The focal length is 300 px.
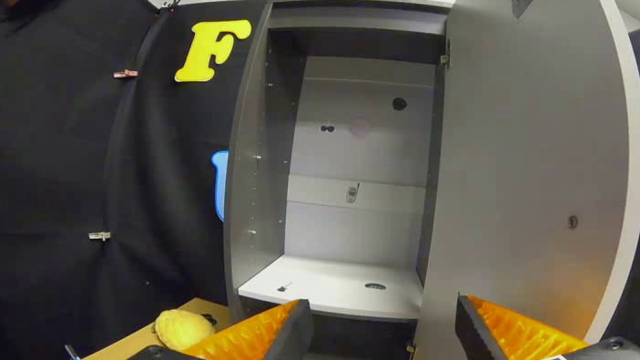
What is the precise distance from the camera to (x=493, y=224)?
0.727 feet

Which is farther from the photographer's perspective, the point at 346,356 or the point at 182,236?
the point at 182,236

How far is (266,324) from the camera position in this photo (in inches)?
4.95

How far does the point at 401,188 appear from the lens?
75.0cm

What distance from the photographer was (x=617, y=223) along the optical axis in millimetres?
77

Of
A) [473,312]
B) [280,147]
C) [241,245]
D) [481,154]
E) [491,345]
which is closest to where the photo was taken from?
[491,345]

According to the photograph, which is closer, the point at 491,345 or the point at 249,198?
the point at 491,345

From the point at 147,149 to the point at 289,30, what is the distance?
679 mm

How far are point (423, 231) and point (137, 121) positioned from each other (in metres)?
1.00

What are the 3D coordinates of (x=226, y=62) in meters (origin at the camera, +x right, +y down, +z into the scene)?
(-0.350, -0.455, 0.922)

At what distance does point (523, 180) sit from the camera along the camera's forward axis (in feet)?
0.58

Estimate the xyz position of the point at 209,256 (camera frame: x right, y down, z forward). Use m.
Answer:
(-0.387, 0.292, 0.927)

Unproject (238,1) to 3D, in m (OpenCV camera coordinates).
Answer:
(-0.362, -0.762, 0.907)

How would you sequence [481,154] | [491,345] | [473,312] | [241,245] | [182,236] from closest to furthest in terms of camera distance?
[491,345]
[473,312]
[481,154]
[241,245]
[182,236]

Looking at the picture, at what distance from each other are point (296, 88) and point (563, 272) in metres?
0.73

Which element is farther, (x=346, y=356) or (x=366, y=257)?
(x=366, y=257)

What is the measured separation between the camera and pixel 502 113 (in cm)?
21.8

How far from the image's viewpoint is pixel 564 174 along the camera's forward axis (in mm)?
125

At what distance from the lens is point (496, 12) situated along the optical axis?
8.51 inches

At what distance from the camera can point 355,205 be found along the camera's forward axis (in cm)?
76.9

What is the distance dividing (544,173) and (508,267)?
90mm

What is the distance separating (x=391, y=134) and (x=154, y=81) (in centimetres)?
85.1

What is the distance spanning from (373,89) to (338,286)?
0.57 metres
